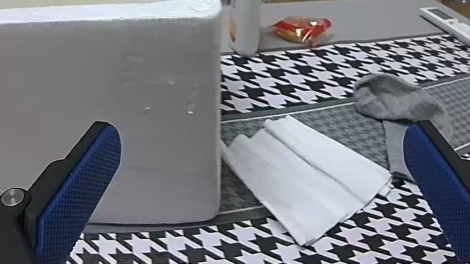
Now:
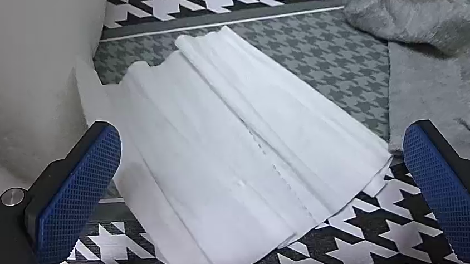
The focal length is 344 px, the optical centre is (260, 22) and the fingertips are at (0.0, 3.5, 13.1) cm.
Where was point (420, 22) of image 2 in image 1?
[401, 106]
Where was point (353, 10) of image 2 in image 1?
[361, 103]
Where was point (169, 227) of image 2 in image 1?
[280, 217]
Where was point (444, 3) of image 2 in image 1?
[415, 94]
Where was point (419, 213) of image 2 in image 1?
[411, 204]
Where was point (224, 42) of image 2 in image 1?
[289, 123]
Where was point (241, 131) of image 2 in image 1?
[309, 168]
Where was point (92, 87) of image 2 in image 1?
[224, 149]
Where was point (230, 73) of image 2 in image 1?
[296, 140]
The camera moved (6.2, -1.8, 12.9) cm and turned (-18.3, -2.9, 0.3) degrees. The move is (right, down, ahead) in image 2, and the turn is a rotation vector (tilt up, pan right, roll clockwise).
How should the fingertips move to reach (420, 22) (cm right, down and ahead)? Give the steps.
Same point in image 1: (401, 106)
Lens distortion: too large to triangulate
Depth by eye: about 18.3 cm
Right of the camera: about 9.3 cm
Down from the camera: about 0.0 cm
Offset = (right, down, depth) - fingertips = (9.3, 0.0, 18.3) - (0.0, 3.5, 13.1) = (9.3, -3.5, 5.2) cm
Is that point where the fingertips would close? no
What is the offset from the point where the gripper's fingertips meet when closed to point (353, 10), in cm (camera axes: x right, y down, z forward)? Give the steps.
Same point in image 1: (361, 103)
Lens distortion: too large to triangulate
Depth by eye: about 20.1 cm
Right of the camera: about 5.6 cm
Down from the camera: about -0.7 cm
Offset = (right, down, depth) - fingertips = (5.6, -0.7, 20.1) - (0.0, 3.5, 13.1) = (5.6, -4.2, 7.0) cm
Is that point where the fingertips would close? no
